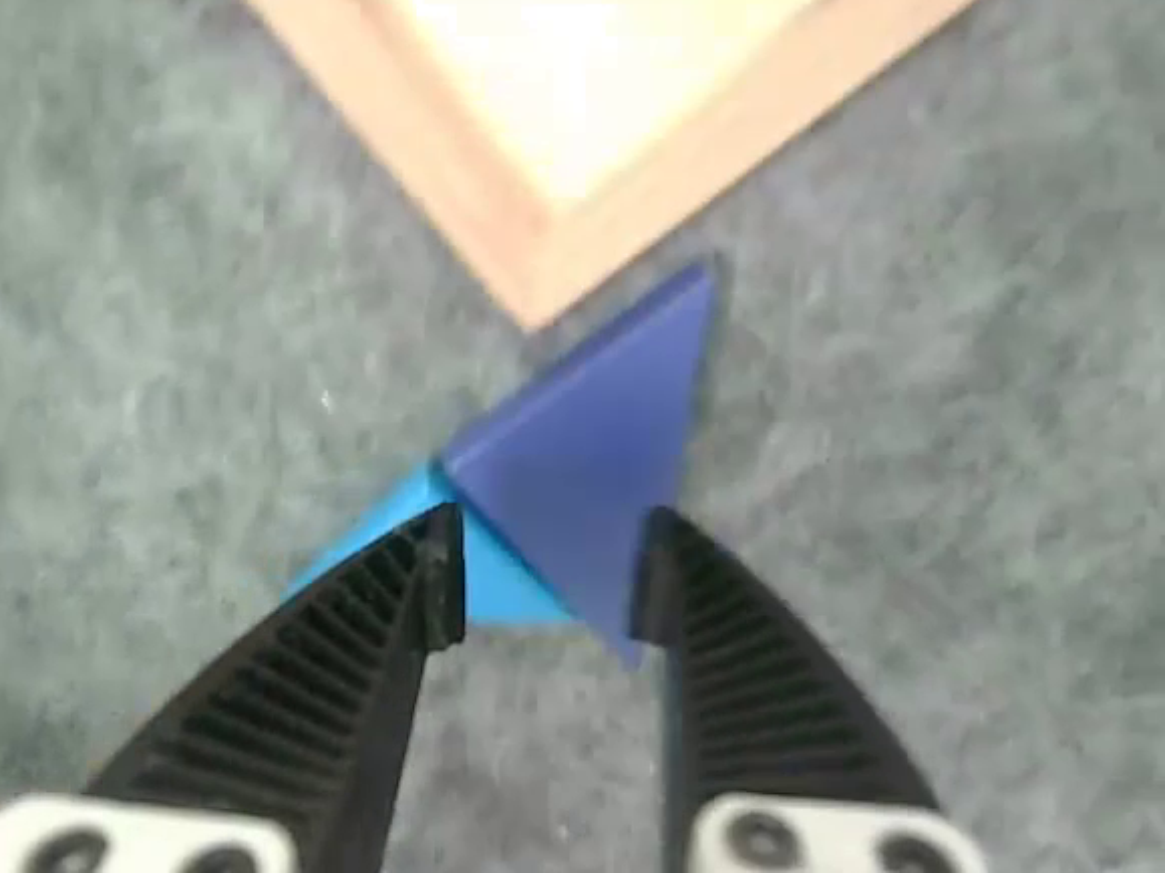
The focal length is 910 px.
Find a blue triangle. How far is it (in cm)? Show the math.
Pixel: (568, 465)
Opposite edges: (483, 418), (683, 466)
Apparent span = √((683 - 483)² + (466 - 418)²) = 206 px
Actual span ≈ 2.9 cm
Depth = focal length · actual span / apparent span = 910 · 2.9 / 206 = 12.8 cm
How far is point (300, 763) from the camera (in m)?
0.083
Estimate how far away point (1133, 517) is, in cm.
14.4
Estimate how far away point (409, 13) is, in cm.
11.2
